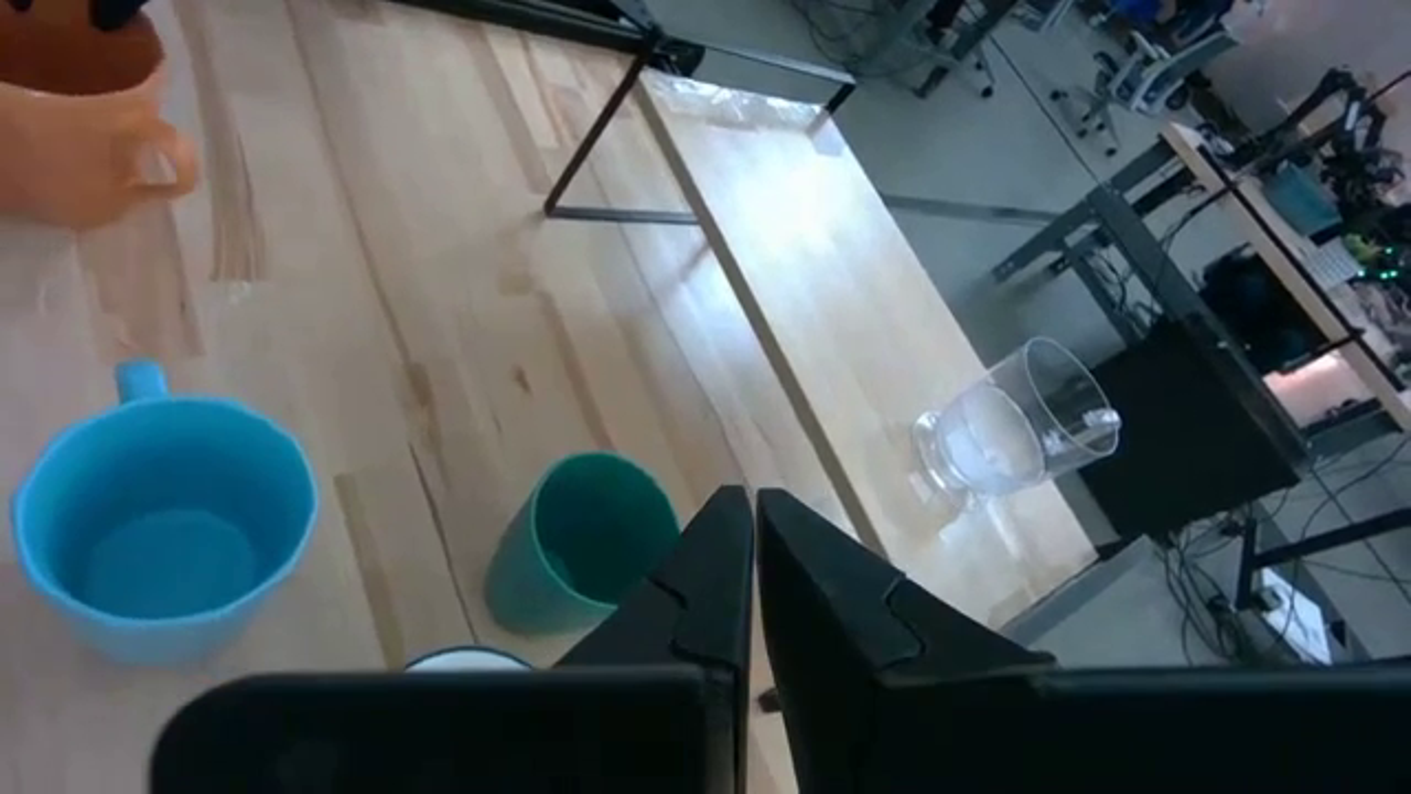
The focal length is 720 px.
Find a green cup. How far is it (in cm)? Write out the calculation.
Position in the image: (589, 537)
Edges: (498, 622), (646, 474)
Apparent size = √((646 - 498)² + (622 - 474)²) = 209 px
True size ≈ 11.3 cm
Distance from the camera = focal length × true size / apparent size = 720 × 11.3 / 209 = 38.9 cm
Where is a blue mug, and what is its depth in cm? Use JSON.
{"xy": [164, 508], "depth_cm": 31.9}
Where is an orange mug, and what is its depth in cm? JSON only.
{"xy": [80, 76], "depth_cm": 35.8}
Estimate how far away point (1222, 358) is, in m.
2.33
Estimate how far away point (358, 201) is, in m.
0.48
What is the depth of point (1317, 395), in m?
2.72
